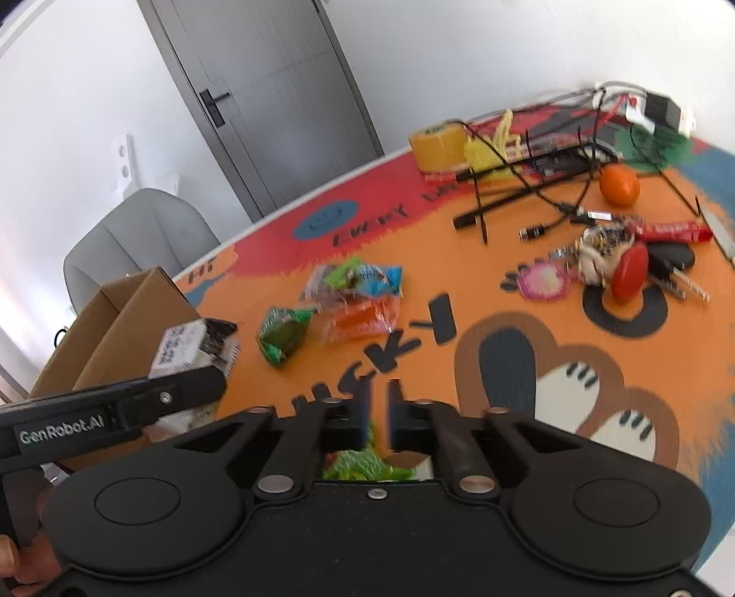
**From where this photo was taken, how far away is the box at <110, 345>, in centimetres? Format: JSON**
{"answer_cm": 21.6}

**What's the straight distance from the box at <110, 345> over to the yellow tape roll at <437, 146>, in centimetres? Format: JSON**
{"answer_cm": 42.9}

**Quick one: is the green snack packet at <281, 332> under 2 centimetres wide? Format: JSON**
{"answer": false}

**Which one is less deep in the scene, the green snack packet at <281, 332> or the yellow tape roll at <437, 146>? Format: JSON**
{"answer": "green snack packet"}

